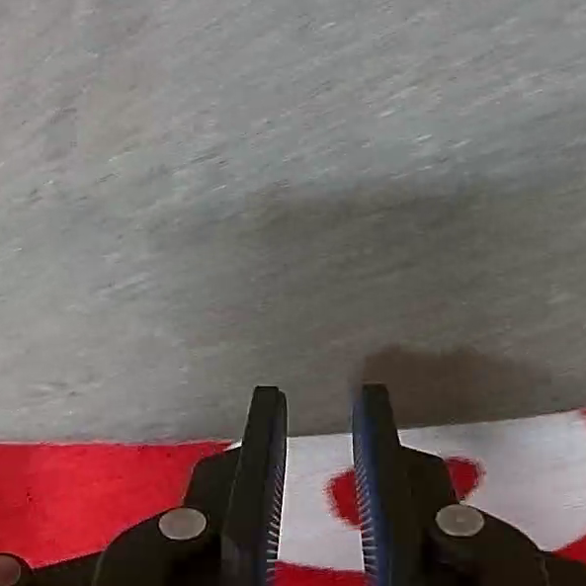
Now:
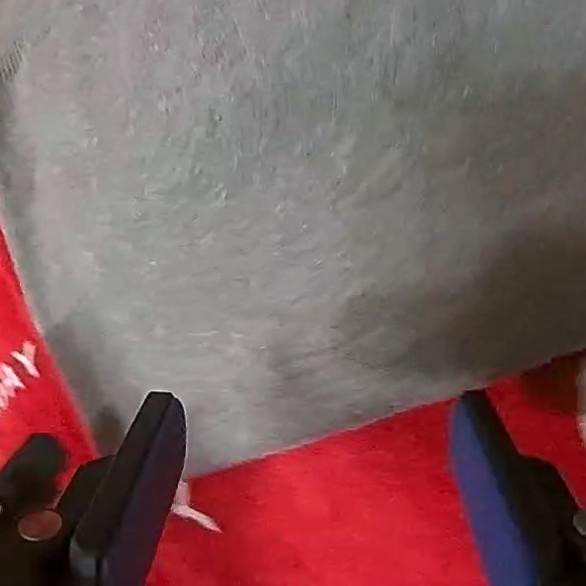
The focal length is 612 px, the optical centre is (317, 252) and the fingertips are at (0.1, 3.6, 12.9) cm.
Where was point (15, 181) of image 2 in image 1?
out of view
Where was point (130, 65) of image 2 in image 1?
out of view
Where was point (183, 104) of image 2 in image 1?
[19, 174]
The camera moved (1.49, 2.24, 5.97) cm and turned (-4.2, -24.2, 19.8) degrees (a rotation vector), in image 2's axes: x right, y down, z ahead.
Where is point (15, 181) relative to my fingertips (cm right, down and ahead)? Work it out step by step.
Match in image 1: out of view, so can't triangulate
Estimated depth ≈ 27.9 cm
Right of the camera ≈ -15.2 cm
Down from the camera ≈ -3.6 cm
Offset = (right, down, depth) − fingertips = (-15.2, -3.6, 27.9) − (0.1, 3.6, 12.9) = (-15.3, -7.2, 15.0) cm
Between the fingers? no
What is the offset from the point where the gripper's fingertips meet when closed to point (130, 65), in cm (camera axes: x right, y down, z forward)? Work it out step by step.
Match in image 1: out of view, so can't triangulate
Estimated depth ≈ 19.7 cm
Right of the camera ≈ -6.4 cm
Down from the camera ≈ -6.4 cm
Offset = (right, down, depth) − fingertips = (-6.4, -6.4, 19.7) − (0.1, 3.6, 12.9) = (-6.5, -10.0, 6.8) cm
Between the fingers? no
